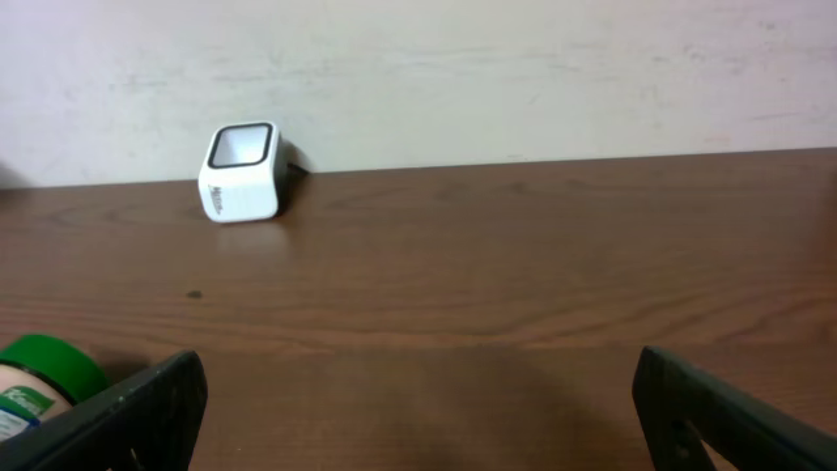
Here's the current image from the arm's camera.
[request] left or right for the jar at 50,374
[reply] Left.
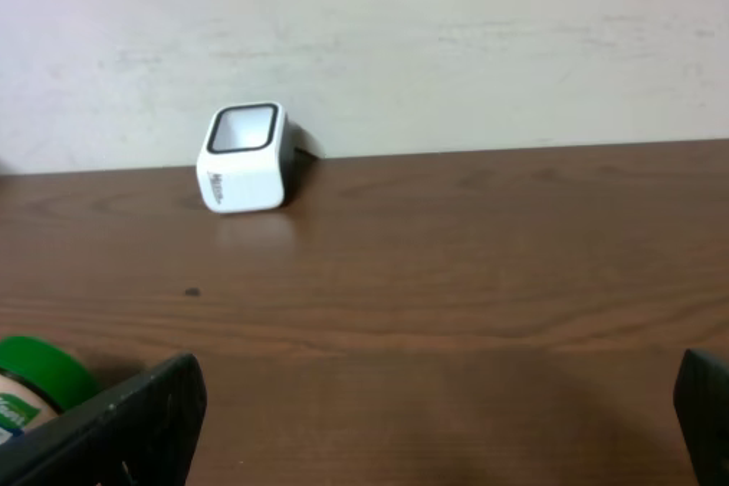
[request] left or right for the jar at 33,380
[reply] Left.
